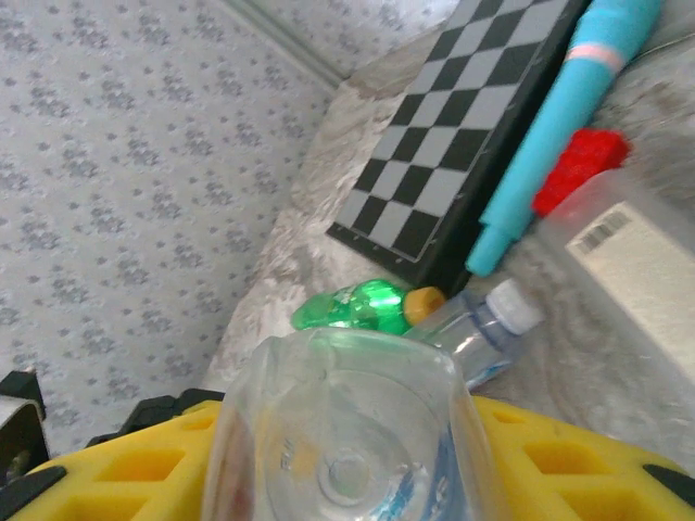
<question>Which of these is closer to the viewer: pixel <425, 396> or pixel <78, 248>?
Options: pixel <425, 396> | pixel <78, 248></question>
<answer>pixel <425, 396></answer>
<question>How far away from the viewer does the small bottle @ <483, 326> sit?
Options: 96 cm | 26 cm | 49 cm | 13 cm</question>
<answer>26 cm</answer>
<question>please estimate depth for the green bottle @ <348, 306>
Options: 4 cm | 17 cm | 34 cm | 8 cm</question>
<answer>34 cm</answer>
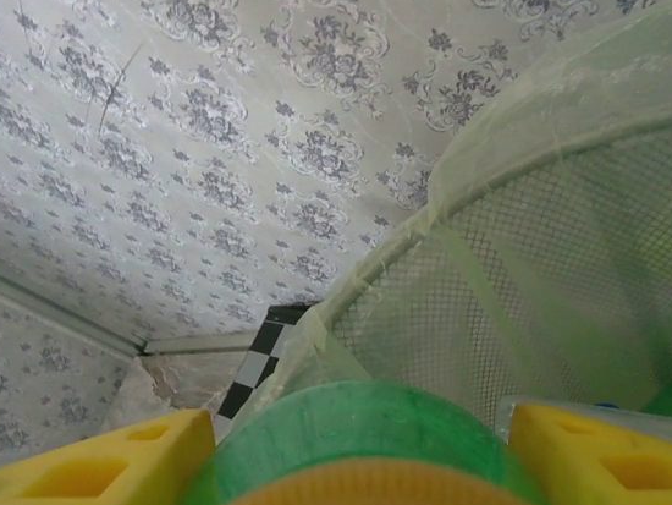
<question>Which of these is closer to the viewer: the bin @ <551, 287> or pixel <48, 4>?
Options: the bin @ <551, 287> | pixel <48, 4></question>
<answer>the bin @ <551, 287></answer>
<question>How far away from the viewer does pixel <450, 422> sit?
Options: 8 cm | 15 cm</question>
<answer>8 cm</answer>
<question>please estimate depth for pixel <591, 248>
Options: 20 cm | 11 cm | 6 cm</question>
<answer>20 cm</answer>
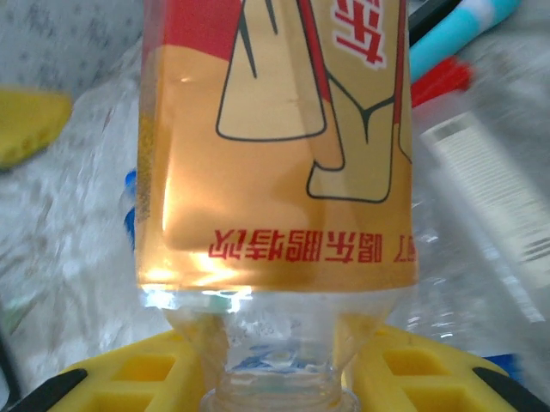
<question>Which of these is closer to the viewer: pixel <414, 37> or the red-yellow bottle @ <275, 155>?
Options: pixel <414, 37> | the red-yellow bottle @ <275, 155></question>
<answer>the red-yellow bottle @ <275, 155></answer>
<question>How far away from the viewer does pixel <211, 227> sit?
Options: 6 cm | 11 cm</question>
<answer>6 cm</answer>
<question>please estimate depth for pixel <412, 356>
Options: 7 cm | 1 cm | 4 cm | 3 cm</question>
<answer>7 cm</answer>
